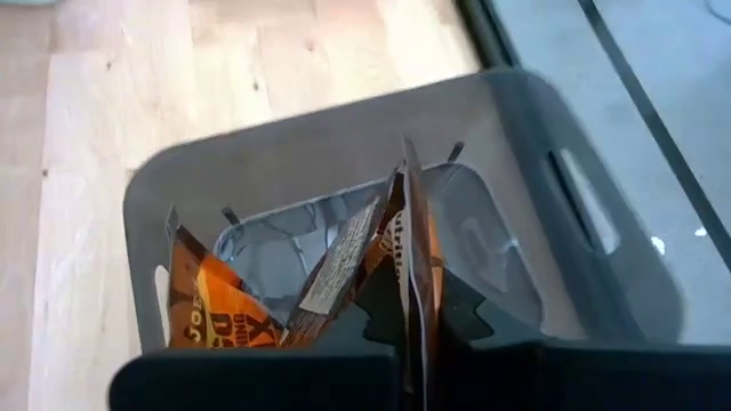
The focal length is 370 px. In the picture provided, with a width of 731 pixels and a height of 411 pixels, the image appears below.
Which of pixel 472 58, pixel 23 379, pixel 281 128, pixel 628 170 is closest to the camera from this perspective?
pixel 281 128

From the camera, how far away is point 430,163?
0.241 meters

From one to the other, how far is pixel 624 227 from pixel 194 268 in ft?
0.577

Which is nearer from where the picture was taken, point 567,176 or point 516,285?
point 567,176

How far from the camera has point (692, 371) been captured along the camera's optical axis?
3.5cm

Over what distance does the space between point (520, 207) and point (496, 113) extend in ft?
0.215

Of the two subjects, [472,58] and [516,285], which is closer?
[516,285]

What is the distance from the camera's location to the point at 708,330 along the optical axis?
3.606ft

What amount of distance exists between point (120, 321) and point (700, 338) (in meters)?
1.472

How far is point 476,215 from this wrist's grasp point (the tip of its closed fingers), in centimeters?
14.2

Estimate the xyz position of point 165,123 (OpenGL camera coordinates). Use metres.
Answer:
(-0.133, 0.054, -0.241)

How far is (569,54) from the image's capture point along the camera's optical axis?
1448mm

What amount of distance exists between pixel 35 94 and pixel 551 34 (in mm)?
1683

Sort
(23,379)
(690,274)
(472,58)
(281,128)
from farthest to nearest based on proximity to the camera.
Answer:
(690,274), (472,58), (23,379), (281,128)

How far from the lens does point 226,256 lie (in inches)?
8.33

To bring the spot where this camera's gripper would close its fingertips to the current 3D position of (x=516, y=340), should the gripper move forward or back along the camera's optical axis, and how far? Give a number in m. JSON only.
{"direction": "back", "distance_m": 0.049}

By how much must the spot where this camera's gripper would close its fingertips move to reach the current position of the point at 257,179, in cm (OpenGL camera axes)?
(-6.2, 3.1, -6.6)

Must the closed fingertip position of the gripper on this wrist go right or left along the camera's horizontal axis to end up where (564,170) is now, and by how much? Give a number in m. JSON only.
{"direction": "right", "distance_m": 0.089}

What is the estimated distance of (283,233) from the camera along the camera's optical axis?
0.220 metres

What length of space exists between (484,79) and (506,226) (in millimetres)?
100

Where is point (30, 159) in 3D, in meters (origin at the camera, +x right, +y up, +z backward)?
(-0.206, 0.029, -0.224)

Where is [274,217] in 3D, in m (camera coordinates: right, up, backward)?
(-0.055, -0.007, -0.222)

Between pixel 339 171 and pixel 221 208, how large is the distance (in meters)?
0.064

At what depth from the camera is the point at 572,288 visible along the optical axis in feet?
0.662

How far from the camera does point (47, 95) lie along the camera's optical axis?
24.1 centimetres

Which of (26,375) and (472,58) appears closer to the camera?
(26,375)

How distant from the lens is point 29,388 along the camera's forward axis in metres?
0.183
